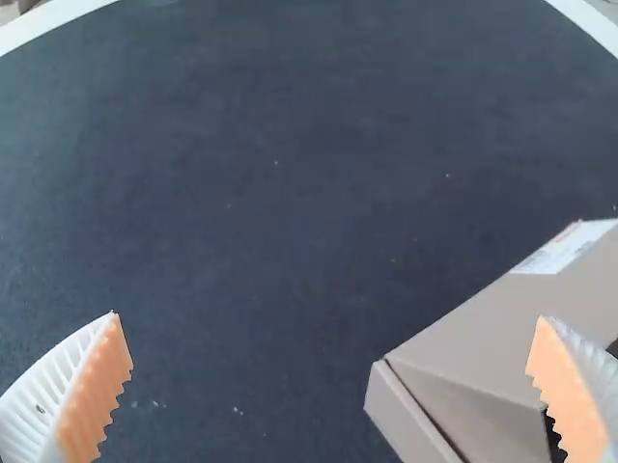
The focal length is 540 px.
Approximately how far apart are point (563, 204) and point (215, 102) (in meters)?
0.361

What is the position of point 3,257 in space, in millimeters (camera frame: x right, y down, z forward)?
(-315, 15, 415)

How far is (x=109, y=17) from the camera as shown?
66.0 cm

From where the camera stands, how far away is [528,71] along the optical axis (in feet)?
1.876

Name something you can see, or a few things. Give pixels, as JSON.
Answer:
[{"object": "box", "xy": [483, 377]}]

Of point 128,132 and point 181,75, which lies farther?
point 181,75

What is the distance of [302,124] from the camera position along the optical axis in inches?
19.91

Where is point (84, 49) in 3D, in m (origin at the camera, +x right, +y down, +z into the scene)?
(-0.340, -0.263, 0.610)

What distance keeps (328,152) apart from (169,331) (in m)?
0.217

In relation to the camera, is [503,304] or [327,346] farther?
[327,346]

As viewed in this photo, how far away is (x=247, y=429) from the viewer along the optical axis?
0.339 meters

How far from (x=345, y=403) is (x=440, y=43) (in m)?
0.446

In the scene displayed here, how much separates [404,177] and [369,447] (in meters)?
0.240

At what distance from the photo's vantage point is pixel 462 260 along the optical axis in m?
0.418

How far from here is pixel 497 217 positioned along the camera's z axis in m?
0.443

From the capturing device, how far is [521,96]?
54.2 centimetres

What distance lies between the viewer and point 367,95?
1.749ft

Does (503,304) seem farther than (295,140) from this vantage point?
No
